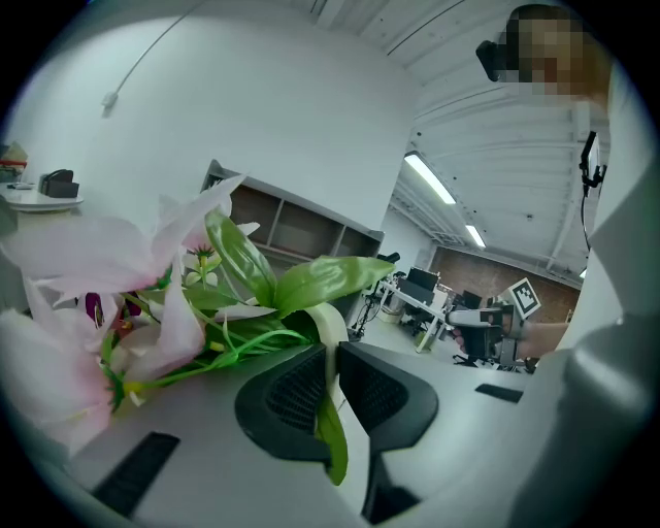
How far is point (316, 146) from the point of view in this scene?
676 millimetres

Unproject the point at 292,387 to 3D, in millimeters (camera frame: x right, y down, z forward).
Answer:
(-20, 64, 68)

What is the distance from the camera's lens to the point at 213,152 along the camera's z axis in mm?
512

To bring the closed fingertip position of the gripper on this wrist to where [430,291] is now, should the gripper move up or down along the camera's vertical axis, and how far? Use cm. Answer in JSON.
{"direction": "down", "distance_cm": 35.9}

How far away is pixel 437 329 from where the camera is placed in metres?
2.201

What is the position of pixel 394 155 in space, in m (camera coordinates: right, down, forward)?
(0.422, -0.718, 0.856)

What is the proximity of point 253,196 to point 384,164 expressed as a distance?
0.783 metres

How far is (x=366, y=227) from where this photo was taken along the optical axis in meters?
0.884

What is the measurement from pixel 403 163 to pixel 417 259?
9.551 feet

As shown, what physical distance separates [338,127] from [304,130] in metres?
0.197

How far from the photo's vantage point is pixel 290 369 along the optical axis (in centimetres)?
7.0

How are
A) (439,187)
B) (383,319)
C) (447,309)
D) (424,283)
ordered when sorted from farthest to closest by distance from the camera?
(383,319) > (424,283) > (447,309) > (439,187)

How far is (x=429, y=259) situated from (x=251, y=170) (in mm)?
5112

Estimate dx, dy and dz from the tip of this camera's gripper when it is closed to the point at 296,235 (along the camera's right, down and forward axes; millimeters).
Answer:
(-173, -195, 639)

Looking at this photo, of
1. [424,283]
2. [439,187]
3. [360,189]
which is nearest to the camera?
[360,189]

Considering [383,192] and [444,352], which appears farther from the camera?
[444,352]

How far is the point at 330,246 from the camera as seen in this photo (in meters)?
0.792

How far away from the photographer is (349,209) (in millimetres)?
828

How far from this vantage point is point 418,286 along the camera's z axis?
2309 mm

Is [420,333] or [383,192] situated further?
[420,333]

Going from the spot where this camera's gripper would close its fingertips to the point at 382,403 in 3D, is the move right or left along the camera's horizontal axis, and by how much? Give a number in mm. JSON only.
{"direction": "right", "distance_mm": 18}

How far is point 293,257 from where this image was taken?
29.62 inches

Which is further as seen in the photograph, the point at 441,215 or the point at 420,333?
the point at 441,215

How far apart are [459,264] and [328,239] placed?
4.684m

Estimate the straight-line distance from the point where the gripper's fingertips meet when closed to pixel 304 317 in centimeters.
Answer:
3.0

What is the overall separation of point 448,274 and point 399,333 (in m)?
2.872

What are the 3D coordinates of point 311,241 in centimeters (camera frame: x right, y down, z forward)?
(-9.3, -11.6, 79.0)
